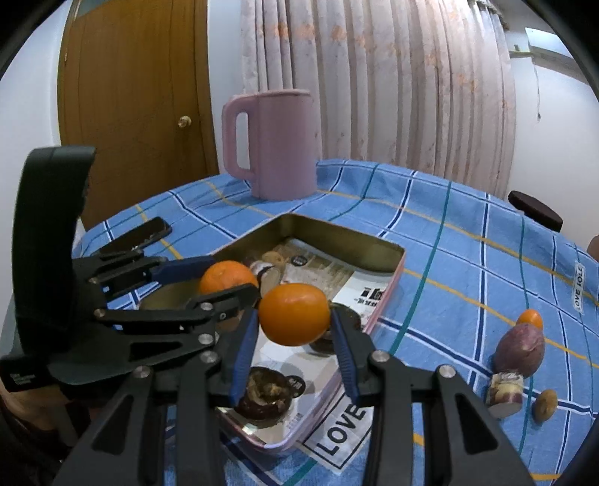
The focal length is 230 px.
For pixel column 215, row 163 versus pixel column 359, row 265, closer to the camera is pixel column 359, row 265.
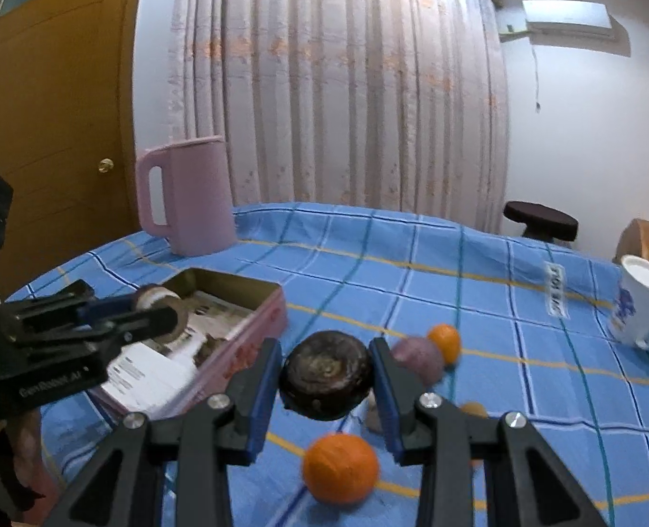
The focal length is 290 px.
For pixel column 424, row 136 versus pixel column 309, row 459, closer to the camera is pixel column 309, row 459.
